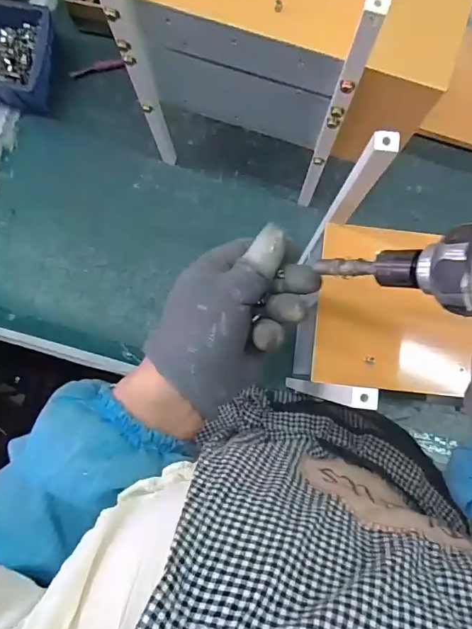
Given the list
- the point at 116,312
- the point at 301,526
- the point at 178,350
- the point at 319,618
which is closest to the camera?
the point at 319,618

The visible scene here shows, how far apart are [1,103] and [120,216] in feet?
0.637

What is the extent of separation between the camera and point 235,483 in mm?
221

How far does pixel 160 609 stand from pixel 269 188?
1.480ft

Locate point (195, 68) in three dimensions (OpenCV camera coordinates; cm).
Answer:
(-3.4, -20.4, 39.2)

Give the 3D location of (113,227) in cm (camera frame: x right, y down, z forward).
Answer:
(-14.1, -9.9, 53.1)

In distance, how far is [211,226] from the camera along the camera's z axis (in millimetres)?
525

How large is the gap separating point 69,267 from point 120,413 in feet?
0.976

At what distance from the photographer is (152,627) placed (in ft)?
0.500

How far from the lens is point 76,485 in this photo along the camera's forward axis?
0.247 meters

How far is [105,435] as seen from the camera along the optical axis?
0.258 m

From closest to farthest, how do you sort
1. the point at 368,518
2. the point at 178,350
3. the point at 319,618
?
the point at 319,618 < the point at 368,518 < the point at 178,350

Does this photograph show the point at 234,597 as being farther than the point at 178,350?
No

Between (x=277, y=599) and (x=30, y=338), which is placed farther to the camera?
(x=30, y=338)

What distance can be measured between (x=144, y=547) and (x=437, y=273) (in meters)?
0.176

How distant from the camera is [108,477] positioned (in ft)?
0.815

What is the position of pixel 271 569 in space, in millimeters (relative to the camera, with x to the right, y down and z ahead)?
(14, 104, 181)

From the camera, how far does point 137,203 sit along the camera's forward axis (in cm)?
53.4

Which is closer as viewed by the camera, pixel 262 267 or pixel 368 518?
pixel 368 518

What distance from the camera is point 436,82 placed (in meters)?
0.291

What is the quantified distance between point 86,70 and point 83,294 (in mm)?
265

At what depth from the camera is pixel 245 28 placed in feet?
0.994
